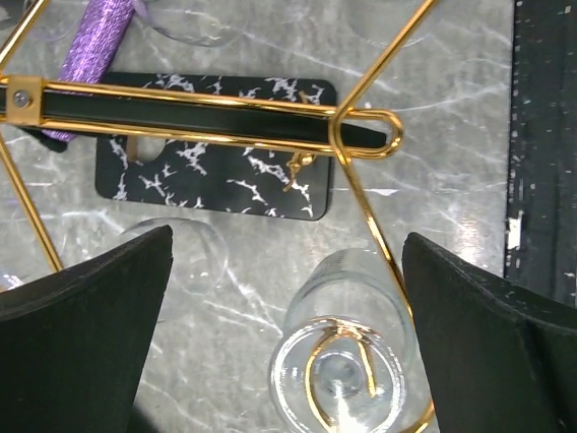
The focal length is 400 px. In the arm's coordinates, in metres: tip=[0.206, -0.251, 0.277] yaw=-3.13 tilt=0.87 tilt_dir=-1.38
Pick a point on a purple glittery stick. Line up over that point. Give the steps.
Purple glittery stick: at (108, 13)
Going straight down, the gripper lands at: (351, 203)
Error right in the image ≈ -0.252 m
Error up in the image ≈ 0.196 m
Image right, in the arm's axes = (cos(yaw), sin(yaw)) = (cos(-3.13), sin(-3.13)) = (-1.000, -0.012)
Image up, in the arm's axes = (-sin(yaw), cos(yaw)) = (0.012, -1.000)
Move = error right · image right + error up · image up = -0.252 · (-1.000, -0.012) + 0.196 · (0.012, -1.000) = (0.254, -0.193) m
Target = tip + move = (0.206, -0.251) + (0.254, -0.193) = (0.460, -0.444) m
Distance to move = √(0.254² + (-0.193)²) = 0.319 m
Lined up before moving (within 0.02 m)? 0.319 ≥ 0.02, so no
